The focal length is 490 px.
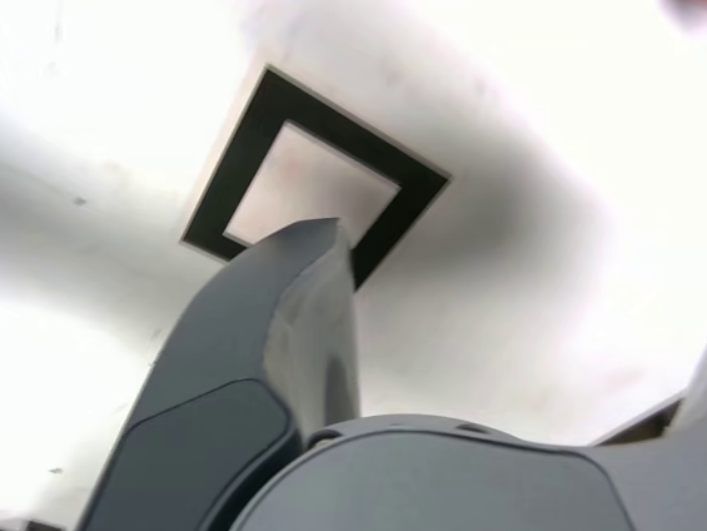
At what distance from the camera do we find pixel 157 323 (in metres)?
0.30

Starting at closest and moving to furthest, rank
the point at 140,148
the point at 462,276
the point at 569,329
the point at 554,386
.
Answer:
the point at 140,148 → the point at 462,276 → the point at 569,329 → the point at 554,386

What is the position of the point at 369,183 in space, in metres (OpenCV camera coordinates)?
(0.008, -0.039, 0.234)

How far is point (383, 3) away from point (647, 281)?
20.0cm

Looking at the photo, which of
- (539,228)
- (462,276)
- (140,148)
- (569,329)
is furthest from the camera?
(569,329)

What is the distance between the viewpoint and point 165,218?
24.9 cm

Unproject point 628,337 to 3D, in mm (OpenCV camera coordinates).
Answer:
(164, 43, 292)

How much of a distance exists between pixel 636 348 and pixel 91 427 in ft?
1.28

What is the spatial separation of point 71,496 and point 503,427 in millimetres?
395

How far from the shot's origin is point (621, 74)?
200 millimetres

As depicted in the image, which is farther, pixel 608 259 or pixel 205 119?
pixel 608 259

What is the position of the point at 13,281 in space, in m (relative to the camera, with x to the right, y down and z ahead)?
(-0.199, 0.009, 0.278)

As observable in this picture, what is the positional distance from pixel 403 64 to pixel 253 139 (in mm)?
74

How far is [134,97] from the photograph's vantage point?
0.689 ft

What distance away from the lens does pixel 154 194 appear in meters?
0.24

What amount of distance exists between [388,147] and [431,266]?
7.3 cm

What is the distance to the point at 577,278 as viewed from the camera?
0.27 m

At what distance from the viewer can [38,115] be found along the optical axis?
0.22 metres

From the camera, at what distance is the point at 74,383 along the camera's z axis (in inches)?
13.25

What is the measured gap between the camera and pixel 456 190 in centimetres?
23.5

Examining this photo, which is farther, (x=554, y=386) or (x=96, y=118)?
(x=554, y=386)

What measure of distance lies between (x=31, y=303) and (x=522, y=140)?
290mm

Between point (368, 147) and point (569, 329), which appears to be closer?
point (368, 147)
